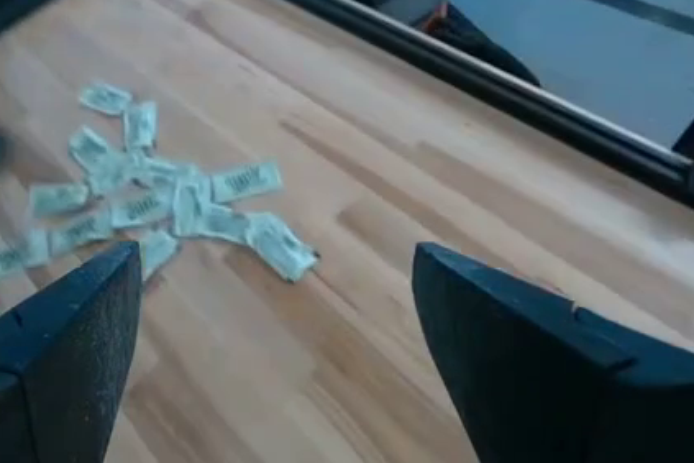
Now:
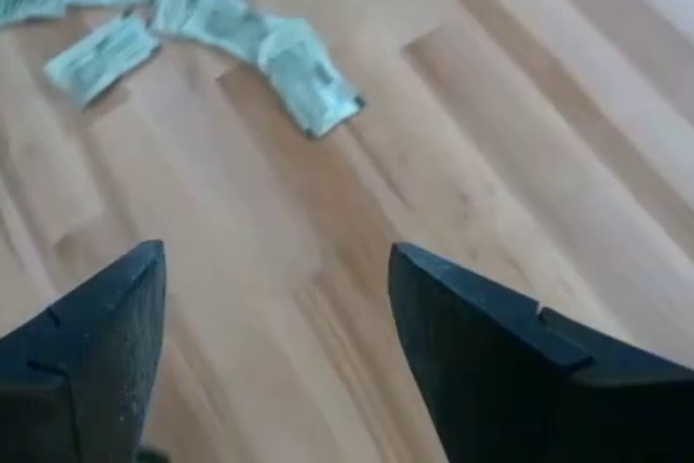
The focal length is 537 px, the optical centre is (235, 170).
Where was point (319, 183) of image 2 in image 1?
[301, 310]
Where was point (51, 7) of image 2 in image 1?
[103, 232]
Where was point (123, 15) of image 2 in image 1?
[153, 229]
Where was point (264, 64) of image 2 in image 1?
[251, 243]
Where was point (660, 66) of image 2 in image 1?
[487, 199]
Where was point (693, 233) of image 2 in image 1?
hidden
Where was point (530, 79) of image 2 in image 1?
[416, 221]
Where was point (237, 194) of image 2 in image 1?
[249, 329]
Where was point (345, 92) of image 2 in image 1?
[306, 250]
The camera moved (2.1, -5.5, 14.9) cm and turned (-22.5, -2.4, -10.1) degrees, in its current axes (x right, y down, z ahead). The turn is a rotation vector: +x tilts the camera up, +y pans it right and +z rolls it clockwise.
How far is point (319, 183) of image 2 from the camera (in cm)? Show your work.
In image 1: (301, 310)
Lens distortion: small
Without the rotation = (301, 310) rotated by (22.5, 2.4, 10.1) degrees = (315, 108)
Disparity in y = 108 - 183 = -75 px
Pixels from centre = 108 - 170 = -62 px
Depth = (focal length * move down - pixels from centre * move ahead) / disparity = (537 * (-5.5) - (-62) * 14.9) / (-75) = (-2953.5 - (-923.8)) / (-75) = -2029.7 / (-75) = 27.1 cm
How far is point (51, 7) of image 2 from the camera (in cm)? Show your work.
In image 1: (103, 232)
Lens distortion: small
Without the rotation = (103, 232) rotated by (22.5, 2.4, 10.1) degrees = (132, -5)
Disparity in x = 132 - 51 = 81 px
Pixels from centre = 132 - 235 = -103 px
Depth = (focal length * move right - pixels from centre * move ahead) / disparity = (537 * 2.1 - (-103) * 14.9) / 81 = (1127.7 - (-1534.7)) / 81 = 2662.4 / 81 = 32.9 cm
